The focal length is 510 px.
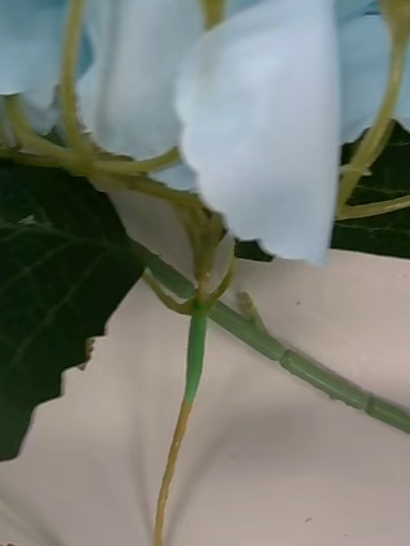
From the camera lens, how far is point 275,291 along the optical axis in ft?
0.498

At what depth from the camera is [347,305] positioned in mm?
152

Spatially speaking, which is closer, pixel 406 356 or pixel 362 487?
pixel 406 356

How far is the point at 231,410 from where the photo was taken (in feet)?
0.565

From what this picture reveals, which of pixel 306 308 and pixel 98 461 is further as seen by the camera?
pixel 98 461

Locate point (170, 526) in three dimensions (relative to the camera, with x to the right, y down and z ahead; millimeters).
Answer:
(-13, 95, 198)

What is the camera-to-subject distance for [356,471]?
179 millimetres

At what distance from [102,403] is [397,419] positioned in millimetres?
97

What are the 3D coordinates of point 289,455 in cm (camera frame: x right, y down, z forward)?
(2.8, 6.1, 17.8)

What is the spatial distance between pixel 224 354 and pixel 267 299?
0.94 inches

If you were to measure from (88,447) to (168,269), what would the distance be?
78 millimetres

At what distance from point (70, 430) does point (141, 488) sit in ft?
0.114

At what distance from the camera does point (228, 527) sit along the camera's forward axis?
196 mm

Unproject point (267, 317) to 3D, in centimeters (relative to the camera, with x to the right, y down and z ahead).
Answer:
(1.9, 1.3, 15.6)

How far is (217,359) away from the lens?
6.46 inches

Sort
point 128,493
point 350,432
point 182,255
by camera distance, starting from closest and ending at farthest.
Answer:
point 182,255 → point 350,432 → point 128,493

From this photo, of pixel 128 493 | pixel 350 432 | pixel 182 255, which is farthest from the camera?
pixel 128 493

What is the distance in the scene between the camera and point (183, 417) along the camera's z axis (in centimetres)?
17.5

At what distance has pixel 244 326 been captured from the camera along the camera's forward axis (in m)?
0.157

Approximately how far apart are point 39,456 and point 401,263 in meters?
0.143

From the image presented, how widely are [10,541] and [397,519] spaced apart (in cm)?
15.0

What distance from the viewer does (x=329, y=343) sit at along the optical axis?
0.158m

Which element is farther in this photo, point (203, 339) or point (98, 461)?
point (98, 461)
